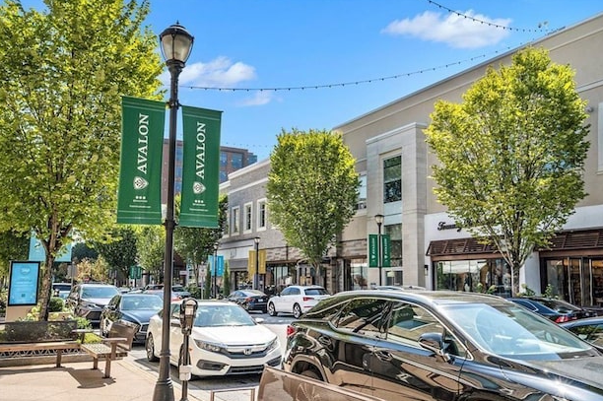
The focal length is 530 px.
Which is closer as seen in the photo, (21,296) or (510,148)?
(21,296)

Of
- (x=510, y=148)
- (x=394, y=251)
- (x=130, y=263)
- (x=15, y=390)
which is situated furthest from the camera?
(x=130, y=263)

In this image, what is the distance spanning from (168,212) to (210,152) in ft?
4.93

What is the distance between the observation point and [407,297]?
18.3 ft

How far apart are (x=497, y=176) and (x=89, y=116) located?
44.2ft

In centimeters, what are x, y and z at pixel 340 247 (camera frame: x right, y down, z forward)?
(253, 308, 3418)

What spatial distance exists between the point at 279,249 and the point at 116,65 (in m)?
28.6

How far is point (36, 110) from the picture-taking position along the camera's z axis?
12.3 meters

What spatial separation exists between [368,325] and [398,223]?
24.1 meters

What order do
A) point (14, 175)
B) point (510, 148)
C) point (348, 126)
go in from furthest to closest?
1. point (348, 126)
2. point (510, 148)
3. point (14, 175)

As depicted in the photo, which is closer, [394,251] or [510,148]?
[510,148]

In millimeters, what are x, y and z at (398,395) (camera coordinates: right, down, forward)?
(918, 1844, 4952)

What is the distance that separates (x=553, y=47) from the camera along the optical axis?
22.8m

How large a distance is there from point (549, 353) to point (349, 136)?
102 ft

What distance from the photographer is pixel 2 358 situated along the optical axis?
10.3 metres

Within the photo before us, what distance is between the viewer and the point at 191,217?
27.8ft

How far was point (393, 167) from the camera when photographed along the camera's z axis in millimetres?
30277

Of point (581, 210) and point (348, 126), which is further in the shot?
point (348, 126)

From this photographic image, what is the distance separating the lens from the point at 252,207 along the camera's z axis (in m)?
45.1

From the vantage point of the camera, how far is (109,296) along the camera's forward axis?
23.4 m

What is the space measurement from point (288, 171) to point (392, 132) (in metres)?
6.43

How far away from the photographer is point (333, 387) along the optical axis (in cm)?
428

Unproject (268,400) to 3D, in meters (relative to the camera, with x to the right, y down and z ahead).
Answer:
(-0.35, 2.12, 5.58)
